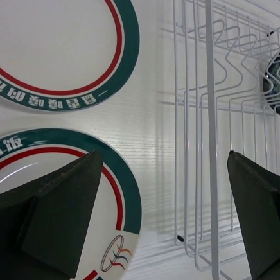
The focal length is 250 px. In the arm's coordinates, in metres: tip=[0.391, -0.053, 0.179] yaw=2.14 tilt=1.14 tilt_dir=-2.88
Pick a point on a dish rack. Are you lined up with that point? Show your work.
Dish rack: at (209, 100)
Spot straight below the gripper: (86, 164)
Gap right in the image ≈ 0.097 m
Gap up in the image ≈ 0.065 m
Image right, in the arm's axes = (cos(yaw), sin(yaw)) = (cos(2.14), sin(2.14)) = (-0.539, 0.842)
Image up, in the arm's axes = (-sin(yaw), cos(yaw)) = (-0.842, -0.539)
Move = gap right × image right + gap up × image up = 0.097 × (-0.539, 0.842) + 0.065 × (-0.842, -0.539) = (-0.107, 0.047) m
Target = tip + move = (0.391, -0.053) + (-0.107, 0.047) = (0.284, -0.006) m
Length of the move = √((-0.107)² + 0.047²) = 0.117 m
Lined up (within 0.02 m)? 0.117 ≥ 0.02, so no
